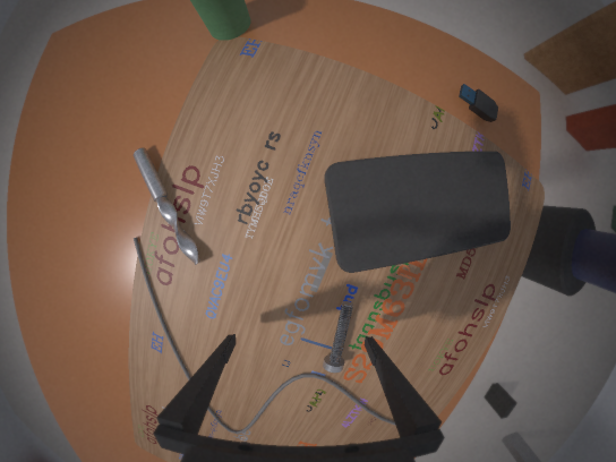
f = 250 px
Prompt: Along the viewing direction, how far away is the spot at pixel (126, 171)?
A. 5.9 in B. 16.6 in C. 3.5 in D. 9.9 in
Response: A. 5.9 in

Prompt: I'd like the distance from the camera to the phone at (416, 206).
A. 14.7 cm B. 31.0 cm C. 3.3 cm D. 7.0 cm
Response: A. 14.7 cm

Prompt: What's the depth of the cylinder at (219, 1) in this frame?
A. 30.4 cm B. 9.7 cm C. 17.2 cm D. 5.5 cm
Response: B. 9.7 cm

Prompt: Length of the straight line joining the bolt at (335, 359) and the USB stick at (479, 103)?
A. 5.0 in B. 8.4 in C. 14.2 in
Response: B. 8.4 in

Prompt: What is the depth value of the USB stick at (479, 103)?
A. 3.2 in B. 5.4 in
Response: B. 5.4 in

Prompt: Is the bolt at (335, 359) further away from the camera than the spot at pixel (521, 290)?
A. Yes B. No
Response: B. No

